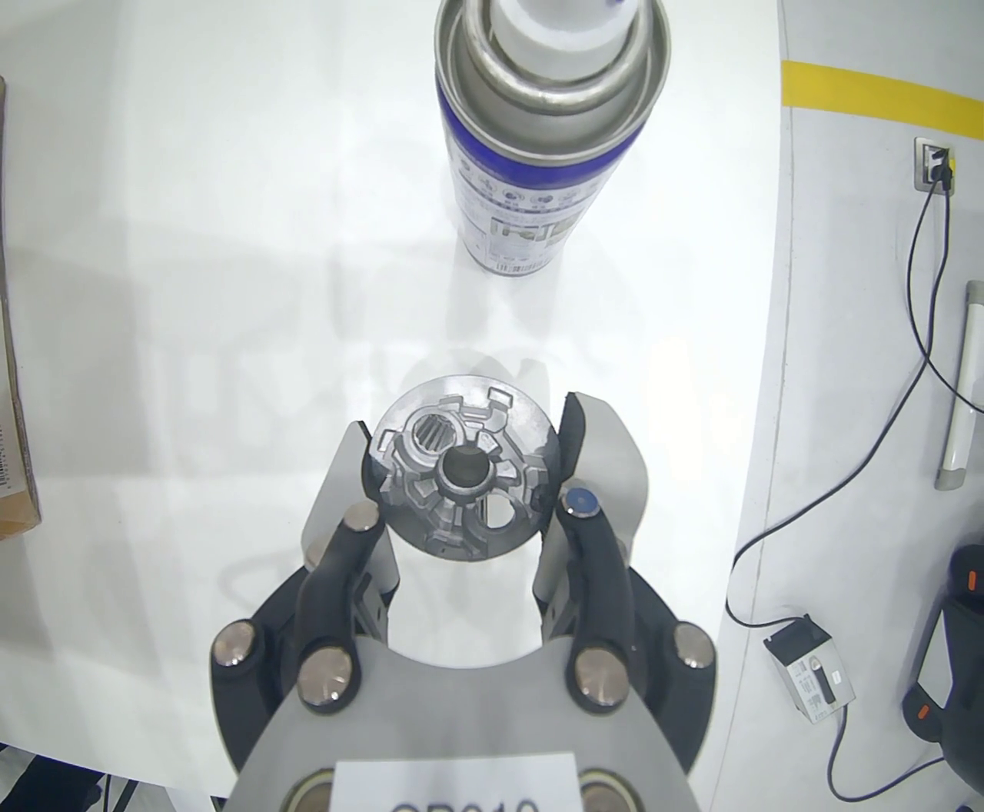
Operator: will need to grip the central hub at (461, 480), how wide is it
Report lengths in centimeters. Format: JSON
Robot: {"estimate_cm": 1.2}
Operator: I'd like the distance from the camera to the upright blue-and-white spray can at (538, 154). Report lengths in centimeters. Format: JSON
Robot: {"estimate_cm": 6.8}
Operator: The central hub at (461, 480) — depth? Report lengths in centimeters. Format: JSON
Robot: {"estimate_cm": 10.1}
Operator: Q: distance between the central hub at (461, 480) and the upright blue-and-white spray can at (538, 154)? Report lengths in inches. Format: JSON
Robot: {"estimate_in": 3.0}
